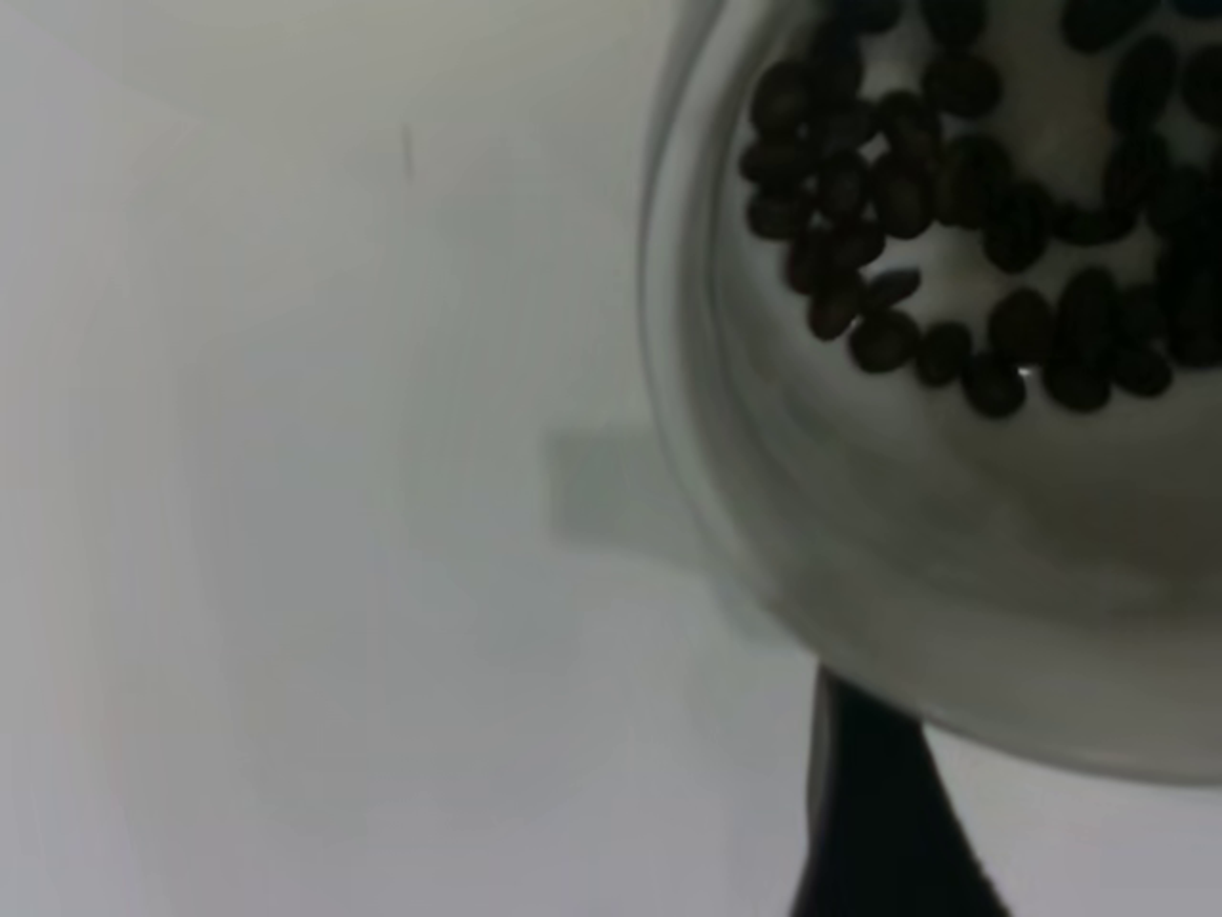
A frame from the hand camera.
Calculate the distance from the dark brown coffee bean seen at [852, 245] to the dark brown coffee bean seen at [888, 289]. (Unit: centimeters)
0.8
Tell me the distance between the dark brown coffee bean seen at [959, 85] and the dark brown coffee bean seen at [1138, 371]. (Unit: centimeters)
4.5
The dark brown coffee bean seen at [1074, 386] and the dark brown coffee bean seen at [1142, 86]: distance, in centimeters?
3.9
